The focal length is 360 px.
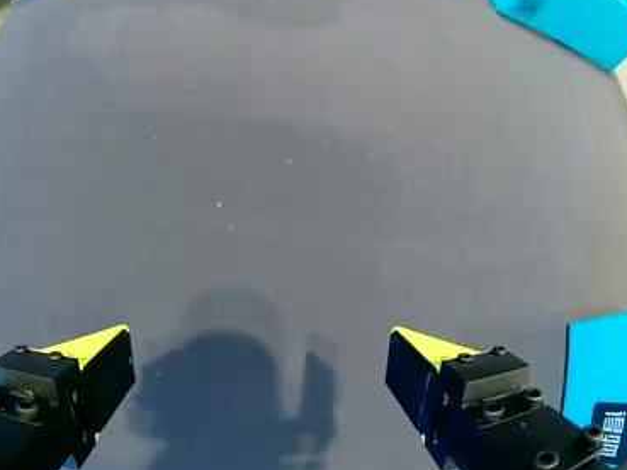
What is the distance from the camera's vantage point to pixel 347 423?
0.742 feet

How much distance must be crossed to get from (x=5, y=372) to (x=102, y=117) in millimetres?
249

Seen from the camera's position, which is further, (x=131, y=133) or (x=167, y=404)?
(x=131, y=133)

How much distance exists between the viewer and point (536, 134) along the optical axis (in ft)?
1.09

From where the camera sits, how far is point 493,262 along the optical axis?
0.918 feet

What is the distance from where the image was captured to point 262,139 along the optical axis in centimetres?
26.5

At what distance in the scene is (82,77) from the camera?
9.76 inches

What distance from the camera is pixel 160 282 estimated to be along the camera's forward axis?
22.4cm

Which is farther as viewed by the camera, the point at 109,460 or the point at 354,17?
the point at 354,17

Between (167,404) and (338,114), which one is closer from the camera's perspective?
(167,404)

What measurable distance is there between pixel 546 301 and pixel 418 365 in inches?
10.60

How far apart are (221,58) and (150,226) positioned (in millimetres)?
161

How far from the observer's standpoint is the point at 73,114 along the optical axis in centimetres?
23.8

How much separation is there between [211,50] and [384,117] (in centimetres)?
16.6

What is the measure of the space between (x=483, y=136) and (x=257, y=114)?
0.711 ft

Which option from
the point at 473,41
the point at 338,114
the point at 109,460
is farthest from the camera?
the point at 473,41

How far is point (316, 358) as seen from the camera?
0.23m

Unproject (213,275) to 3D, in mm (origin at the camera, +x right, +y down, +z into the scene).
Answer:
(-67, 28, 233)

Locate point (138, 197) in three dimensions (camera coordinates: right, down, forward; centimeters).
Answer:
(-12.6, -2.6, 23.5)

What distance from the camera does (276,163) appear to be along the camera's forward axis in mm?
262

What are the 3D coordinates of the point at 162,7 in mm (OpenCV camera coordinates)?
(-146, -229, 283)

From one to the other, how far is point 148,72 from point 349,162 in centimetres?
18.9

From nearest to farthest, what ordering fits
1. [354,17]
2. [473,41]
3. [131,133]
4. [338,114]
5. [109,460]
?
[109,460] < [131,133] < [338,114] < [354,17] < [473,41]
